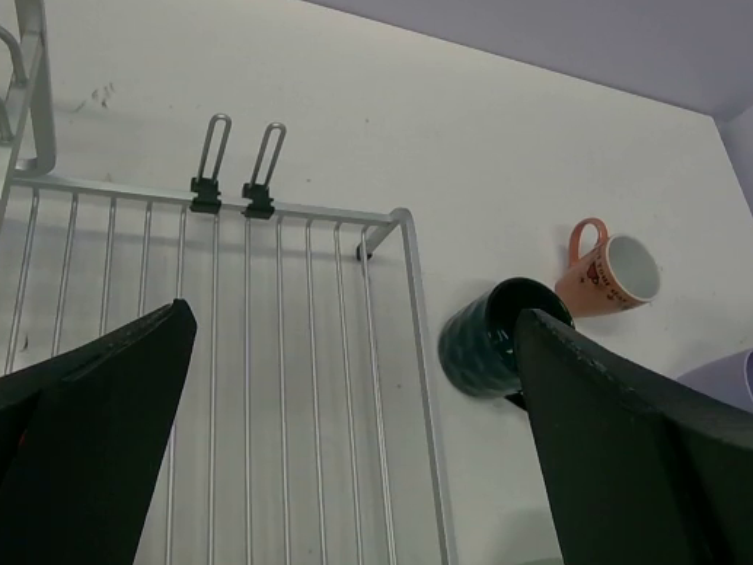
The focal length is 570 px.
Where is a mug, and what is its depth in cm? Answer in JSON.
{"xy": [599, 290], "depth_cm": 53.4}
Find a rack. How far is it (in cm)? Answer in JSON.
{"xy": [300, 484], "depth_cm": 41.5}
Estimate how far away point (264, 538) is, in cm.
39.2
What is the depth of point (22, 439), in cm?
7.9
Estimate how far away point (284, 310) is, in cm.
46.5
